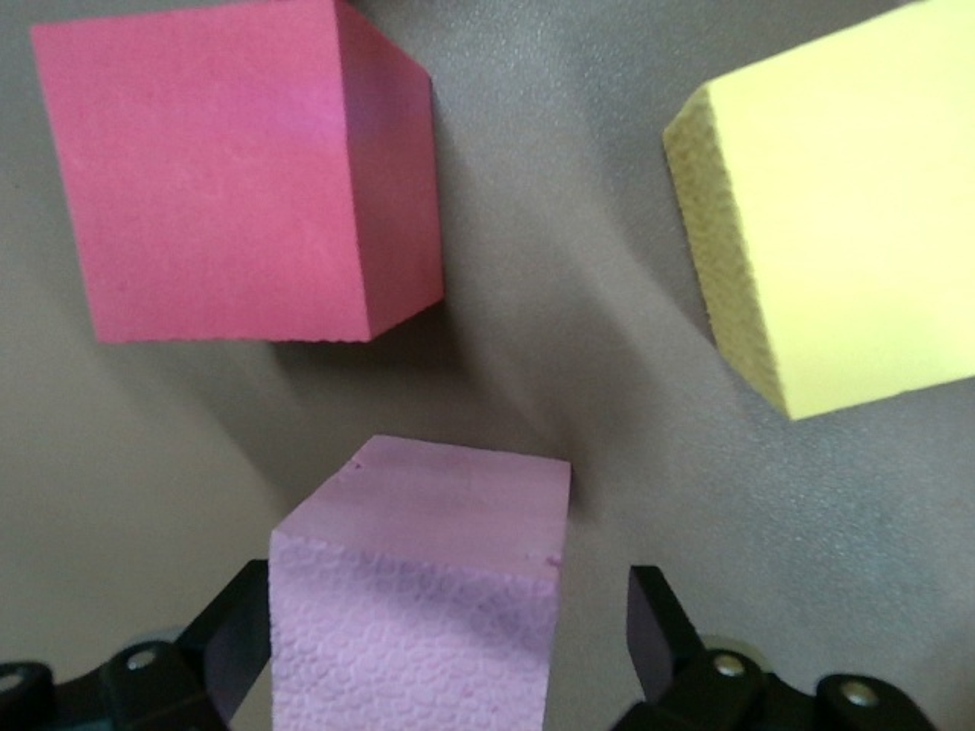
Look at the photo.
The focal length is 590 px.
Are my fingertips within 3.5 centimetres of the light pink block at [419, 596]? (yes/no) No
